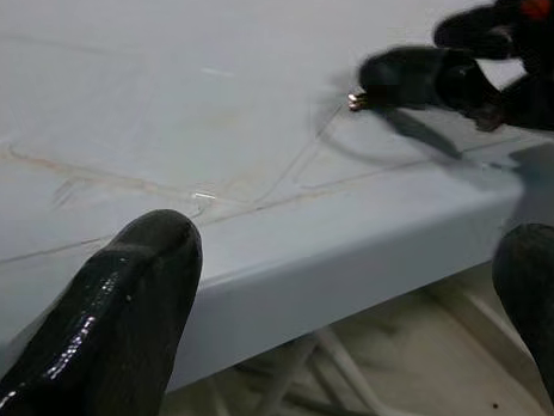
Q1. When you look at this photo, can you tell me which of the two, the point at (12, 213) or the point at (67, 325), is positioned farther away from the camera that took it? Reply in plain English.
A1. Of the point at (12, 213) and the point at (67, 325), the more remote from the camera is the point at (12, 213).

Q2. distance camera the point at (19, 72)
Reply in plain English.
A2. The distance between the lens and the point at (19, 72) is 0.251 meters.

Q3. Tell which is farther away: the point at (7, 219) or the point at (117, 117). Reply in plain English.
A3. Of the point at (7, 219) and the point at (117, 117), the more remote from the camera is the point at (117, 117).

Q4. How far off is the point at (295, 17) from whoever took this picture? Reply in plain English.
A4. The point at (295, 17) appears at a camera distance of 0.373 meters.

Q5. Is the camera more than 0.077 meters away from the point at (227, 273)?
A5. yes

